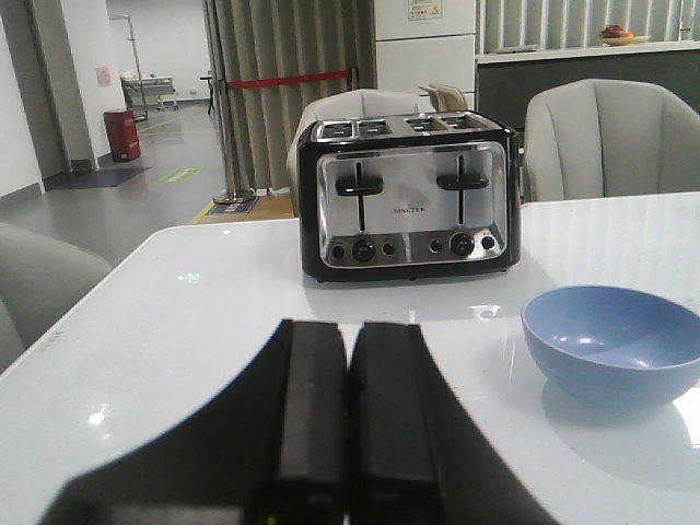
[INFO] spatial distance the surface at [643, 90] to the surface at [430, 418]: 150.6cm
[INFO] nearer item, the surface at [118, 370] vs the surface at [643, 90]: the surface at [118, 370]
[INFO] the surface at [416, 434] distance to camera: 8.0cm
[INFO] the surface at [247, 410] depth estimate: 8.4cm
